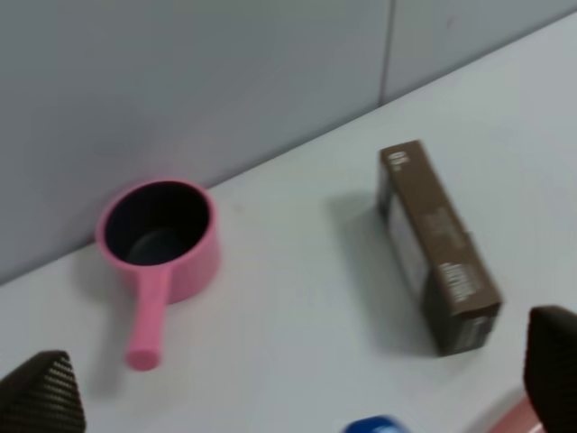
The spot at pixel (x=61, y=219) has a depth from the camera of 47.9 cm.
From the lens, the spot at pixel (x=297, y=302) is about 46.3 cm away.
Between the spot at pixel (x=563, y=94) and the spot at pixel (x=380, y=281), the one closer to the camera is the spot at pixel (x=380, y=281).
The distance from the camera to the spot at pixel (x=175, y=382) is 42.5 cm.
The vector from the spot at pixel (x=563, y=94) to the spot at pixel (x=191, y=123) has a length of 41.1 cm.
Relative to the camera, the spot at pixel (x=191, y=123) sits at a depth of 47.6 cm.
